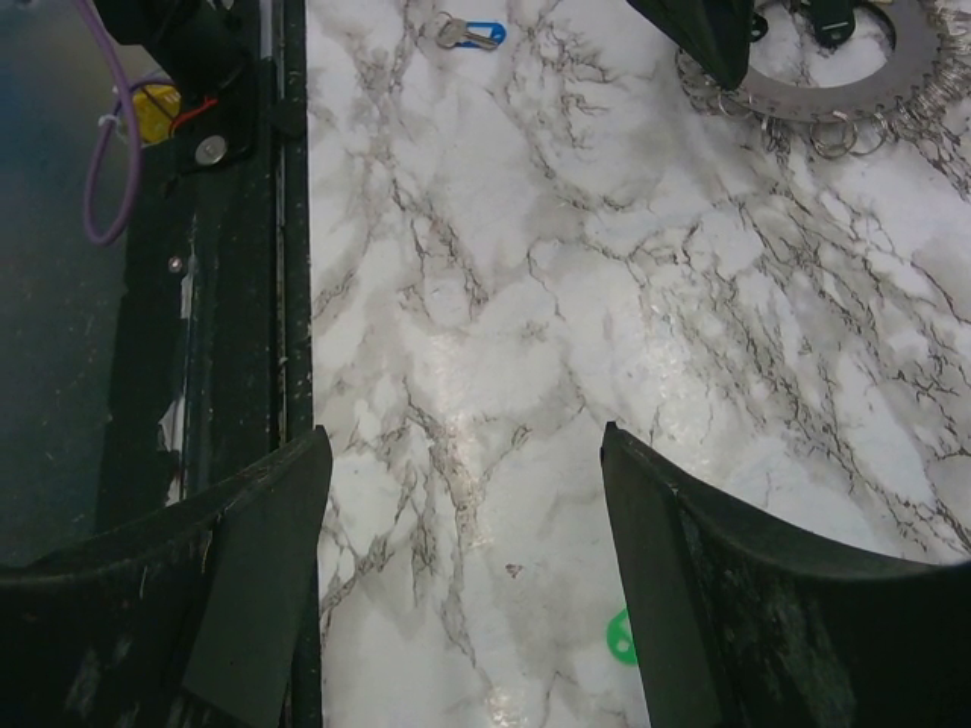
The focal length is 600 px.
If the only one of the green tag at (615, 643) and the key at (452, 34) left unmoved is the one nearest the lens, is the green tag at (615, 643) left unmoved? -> yes
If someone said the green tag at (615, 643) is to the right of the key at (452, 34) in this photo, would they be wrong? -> no
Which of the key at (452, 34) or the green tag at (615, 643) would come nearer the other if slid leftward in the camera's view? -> the green tag
